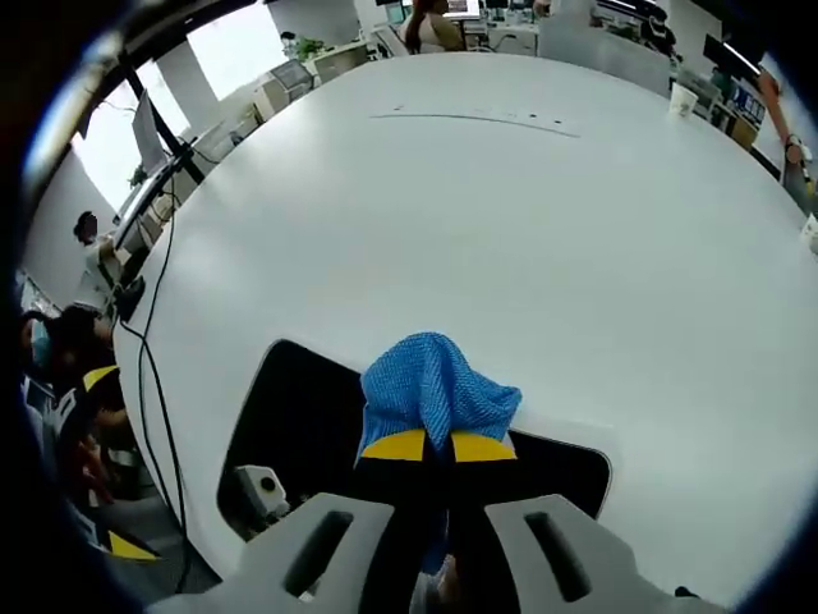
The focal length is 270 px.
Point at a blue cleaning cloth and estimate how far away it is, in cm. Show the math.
Location: (422, 384)
Endpoints: (366, 396), (509, 386)
Apparent span = sqrt((509 - 366)^2 + (396 - 386)^2) = 143 px
Real span ≈ 6.4 cm
Depth = focal length * real span / apparent span = 270 * 6.4 / 143 = 12.1 cm
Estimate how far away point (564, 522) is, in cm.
4.5
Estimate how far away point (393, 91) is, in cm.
38.0
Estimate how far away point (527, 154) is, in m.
0.226
